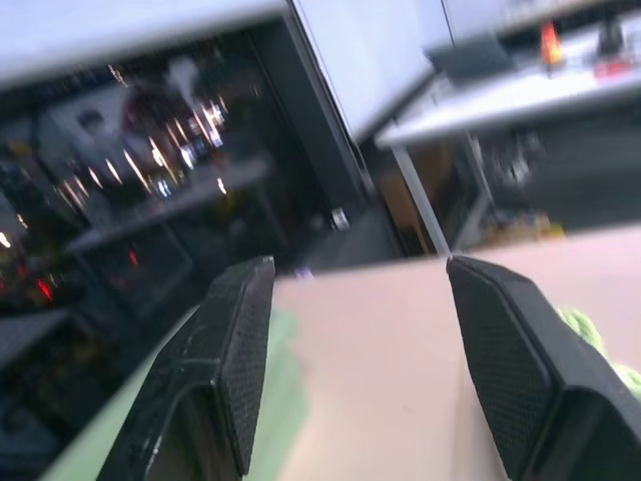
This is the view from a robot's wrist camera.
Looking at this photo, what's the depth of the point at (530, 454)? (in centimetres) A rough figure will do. 7
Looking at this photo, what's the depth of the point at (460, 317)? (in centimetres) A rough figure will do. 10
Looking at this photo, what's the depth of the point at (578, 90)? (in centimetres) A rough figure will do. 98
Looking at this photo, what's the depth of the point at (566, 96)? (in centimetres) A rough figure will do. 99
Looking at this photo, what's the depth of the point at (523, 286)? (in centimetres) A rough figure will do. 8
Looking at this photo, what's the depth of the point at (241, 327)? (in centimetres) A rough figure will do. 7
